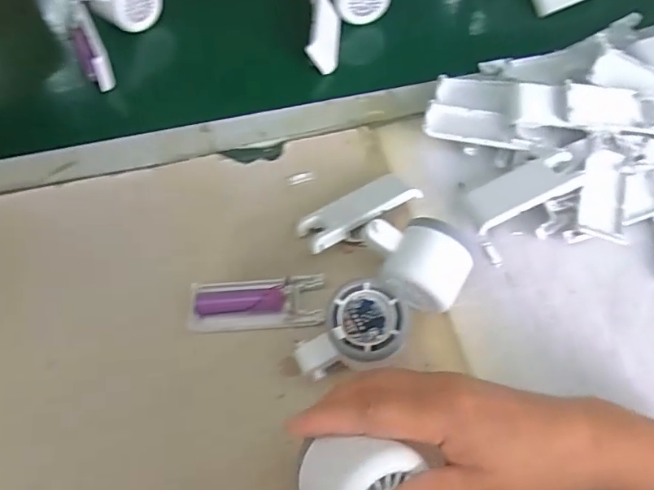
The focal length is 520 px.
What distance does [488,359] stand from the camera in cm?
38.8

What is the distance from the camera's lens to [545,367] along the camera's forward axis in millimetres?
385

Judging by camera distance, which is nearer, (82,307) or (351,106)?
(82,307)

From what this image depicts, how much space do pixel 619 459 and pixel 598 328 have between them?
0.169 meters

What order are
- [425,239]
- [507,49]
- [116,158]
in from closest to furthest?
[425,239], [116,158], [507,49]

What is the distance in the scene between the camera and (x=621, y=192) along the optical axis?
42.8 cm

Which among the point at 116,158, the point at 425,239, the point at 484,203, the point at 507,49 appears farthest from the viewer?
the point at 507,49

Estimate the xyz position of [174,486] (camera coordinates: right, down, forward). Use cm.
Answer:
(-10.3, 16.4, 36.2)

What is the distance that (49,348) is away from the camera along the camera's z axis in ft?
1.327

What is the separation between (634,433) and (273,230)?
0.298 m

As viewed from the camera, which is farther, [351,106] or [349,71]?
[349,71]

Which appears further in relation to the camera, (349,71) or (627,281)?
(349,71)

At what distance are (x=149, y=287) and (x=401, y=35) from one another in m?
0.412

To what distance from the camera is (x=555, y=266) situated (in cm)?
42.0

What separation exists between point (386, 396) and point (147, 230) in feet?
0.897

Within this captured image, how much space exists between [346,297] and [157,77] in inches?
15.47

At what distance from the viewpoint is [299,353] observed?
0.369 m

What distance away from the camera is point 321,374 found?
367 millimetres

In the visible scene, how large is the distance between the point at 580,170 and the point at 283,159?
0.263 meters

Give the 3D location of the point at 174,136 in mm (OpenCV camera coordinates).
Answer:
(-145, -104, 495)

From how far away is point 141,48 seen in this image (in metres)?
0.583

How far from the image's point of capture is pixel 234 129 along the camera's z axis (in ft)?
1.632

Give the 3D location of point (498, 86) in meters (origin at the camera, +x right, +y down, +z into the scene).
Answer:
(0.162, -0.151, 0.477)
